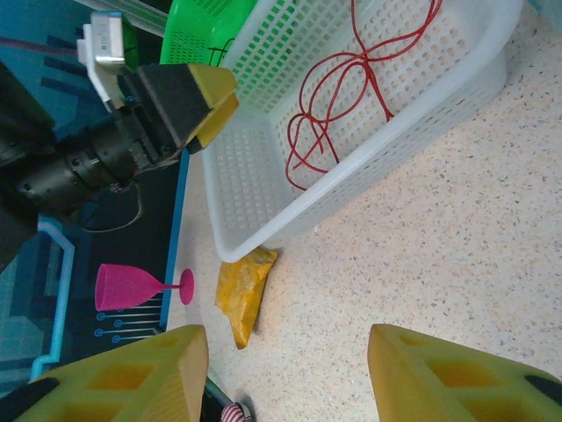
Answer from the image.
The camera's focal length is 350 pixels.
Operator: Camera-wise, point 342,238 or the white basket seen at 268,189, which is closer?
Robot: point 342,238
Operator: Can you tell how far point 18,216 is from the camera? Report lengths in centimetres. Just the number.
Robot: 27.0
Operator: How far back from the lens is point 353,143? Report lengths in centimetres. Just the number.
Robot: 38.5
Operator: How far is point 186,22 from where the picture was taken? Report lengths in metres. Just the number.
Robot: 0.732
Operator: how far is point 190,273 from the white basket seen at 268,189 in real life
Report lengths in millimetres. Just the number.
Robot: 336
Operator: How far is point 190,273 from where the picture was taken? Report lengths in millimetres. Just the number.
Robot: 708
